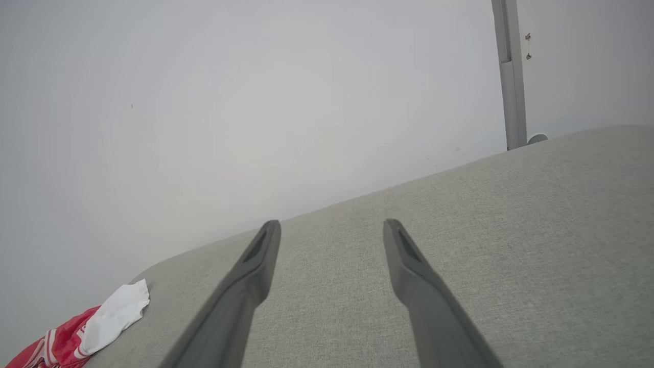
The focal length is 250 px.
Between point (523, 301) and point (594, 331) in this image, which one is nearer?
point (594, 331)

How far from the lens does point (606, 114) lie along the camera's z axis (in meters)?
0.568

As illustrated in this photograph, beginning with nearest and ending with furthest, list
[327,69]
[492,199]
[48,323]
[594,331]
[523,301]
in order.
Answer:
[594,331] < [523,301] < [492,199] < [327,69] < [48,323]

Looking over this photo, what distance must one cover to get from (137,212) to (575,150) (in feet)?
3.345

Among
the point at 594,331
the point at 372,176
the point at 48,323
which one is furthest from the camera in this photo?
the point at 48,323

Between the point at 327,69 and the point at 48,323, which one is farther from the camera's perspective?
the point at 48,323

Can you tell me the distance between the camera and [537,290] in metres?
0.207

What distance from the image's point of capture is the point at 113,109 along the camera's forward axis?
60.5 cm

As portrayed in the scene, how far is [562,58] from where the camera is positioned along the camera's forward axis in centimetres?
52.4

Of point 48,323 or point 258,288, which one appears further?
point 48,323

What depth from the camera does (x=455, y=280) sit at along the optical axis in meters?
0.244

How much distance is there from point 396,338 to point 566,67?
0.684 m

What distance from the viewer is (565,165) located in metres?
0.316

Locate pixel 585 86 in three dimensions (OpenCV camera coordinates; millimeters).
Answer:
(589, -222, 546)

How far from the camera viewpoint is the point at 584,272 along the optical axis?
202mm

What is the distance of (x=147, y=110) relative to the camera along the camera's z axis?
0.597 m

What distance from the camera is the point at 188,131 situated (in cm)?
61.4

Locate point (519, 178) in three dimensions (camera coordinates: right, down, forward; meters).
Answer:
(0.254, -0.007, 0.327)

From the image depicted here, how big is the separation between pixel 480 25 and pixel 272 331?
0.602m

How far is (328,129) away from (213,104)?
0.883 feet

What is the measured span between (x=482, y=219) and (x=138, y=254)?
102.1cm

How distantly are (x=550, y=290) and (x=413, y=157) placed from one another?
0.421 metres

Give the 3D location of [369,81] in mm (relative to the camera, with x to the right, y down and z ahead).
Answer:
(90, -213, 523)
